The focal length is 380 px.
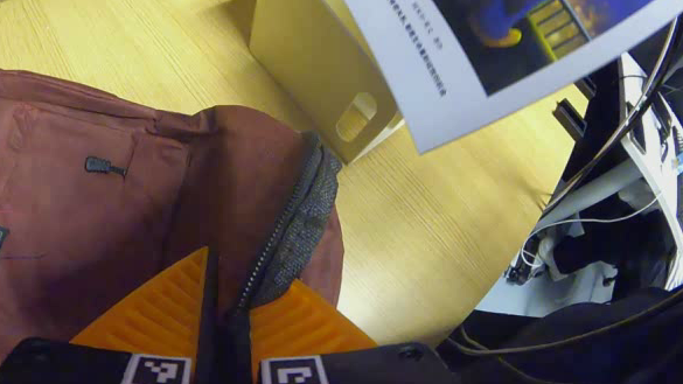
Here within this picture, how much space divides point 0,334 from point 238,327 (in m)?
0.24

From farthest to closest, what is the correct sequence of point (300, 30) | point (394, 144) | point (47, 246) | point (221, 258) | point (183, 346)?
1. point (394, 144)
2. point (300, 30)
3. point (47, 246)
4. point (221, 258)
5. point (183, 346)

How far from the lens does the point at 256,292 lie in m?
0.12

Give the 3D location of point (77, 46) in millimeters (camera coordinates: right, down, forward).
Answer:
(-309, -191, 329)

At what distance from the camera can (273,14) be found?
0.35 m

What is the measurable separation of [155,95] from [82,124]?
128 mm

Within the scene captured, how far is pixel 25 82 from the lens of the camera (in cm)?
20.5

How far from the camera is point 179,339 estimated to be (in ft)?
0.29

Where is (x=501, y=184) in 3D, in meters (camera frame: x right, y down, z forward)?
(0.250, 0.002, 0.547)

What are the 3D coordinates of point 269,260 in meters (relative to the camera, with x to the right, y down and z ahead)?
(-0.023, 0.027, 0.125)

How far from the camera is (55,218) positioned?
230mm

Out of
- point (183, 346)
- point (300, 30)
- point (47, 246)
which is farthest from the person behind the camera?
point (300, 30)

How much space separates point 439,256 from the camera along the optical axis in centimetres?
45.8

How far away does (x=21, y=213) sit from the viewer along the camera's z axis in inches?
8.48

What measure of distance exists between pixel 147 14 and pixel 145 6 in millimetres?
19

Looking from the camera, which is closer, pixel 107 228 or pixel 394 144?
pixel 107 228

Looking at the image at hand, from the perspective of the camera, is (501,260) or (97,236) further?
(501,260)

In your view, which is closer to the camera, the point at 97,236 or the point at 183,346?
the point at 183,346

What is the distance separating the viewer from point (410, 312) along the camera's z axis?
41.8 cm

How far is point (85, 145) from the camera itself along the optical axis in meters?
0.25

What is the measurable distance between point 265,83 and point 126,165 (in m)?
0.22

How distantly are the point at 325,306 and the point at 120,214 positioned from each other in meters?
0.22

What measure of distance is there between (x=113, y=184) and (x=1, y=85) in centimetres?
13.9
